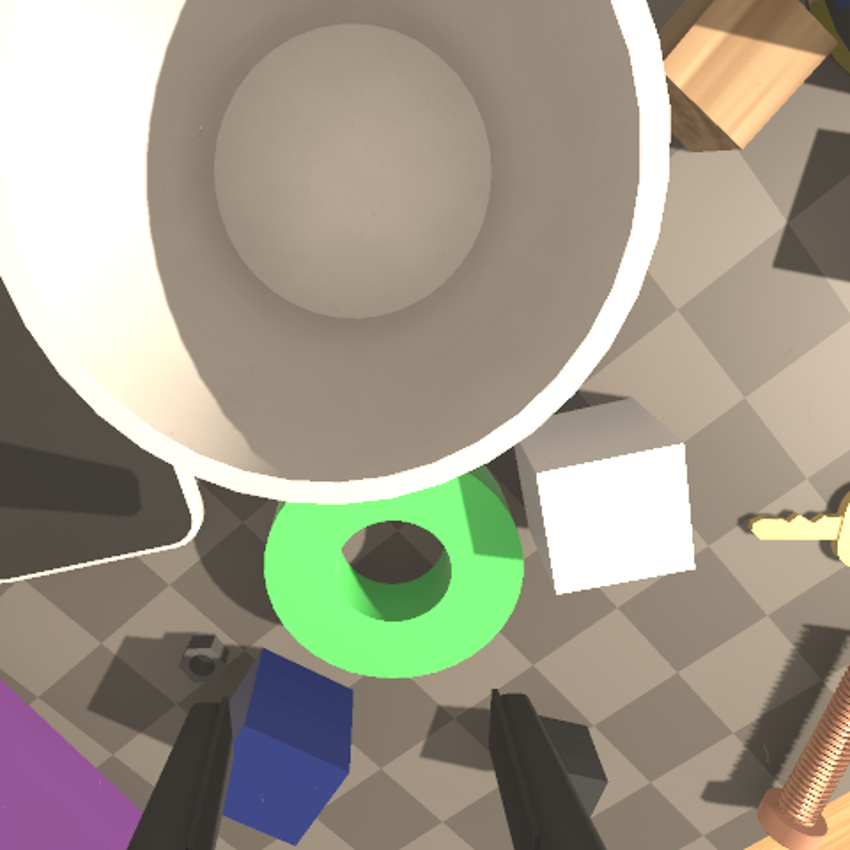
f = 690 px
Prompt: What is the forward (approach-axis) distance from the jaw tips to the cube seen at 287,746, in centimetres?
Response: 4.9

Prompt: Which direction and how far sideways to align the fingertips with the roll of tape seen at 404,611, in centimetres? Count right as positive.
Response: 1.4

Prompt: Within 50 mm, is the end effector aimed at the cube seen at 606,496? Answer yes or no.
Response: no

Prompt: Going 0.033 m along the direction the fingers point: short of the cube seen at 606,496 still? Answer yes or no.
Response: yes

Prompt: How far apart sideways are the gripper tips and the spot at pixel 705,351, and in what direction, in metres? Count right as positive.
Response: 0.094

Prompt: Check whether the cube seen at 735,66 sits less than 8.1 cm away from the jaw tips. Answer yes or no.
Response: no

